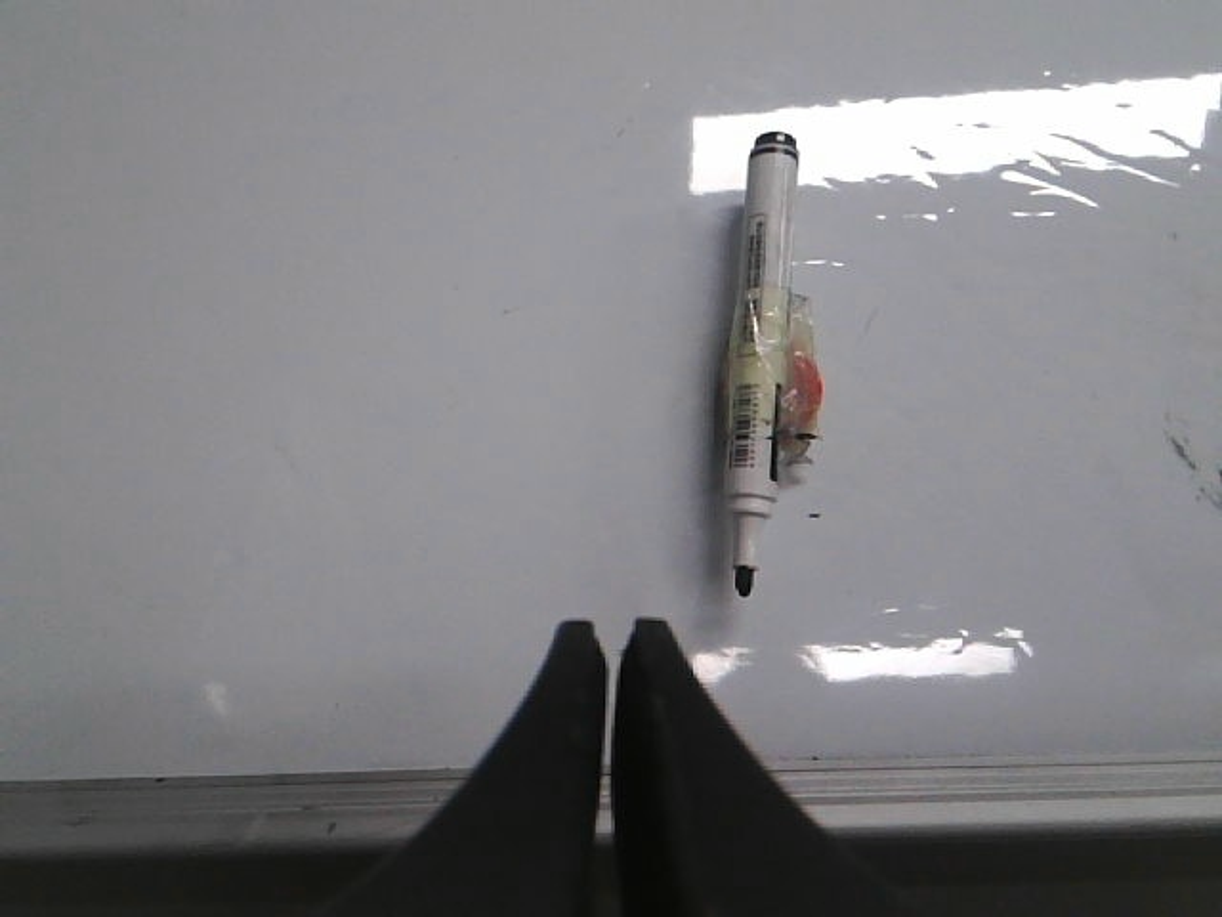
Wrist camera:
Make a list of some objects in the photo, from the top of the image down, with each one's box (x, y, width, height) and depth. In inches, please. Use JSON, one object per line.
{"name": "white marker", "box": [727, 132, 71, 464], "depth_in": 10.3}
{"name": "clear plastic wrapper", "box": [726, 287, 97, 196], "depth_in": 10.4}

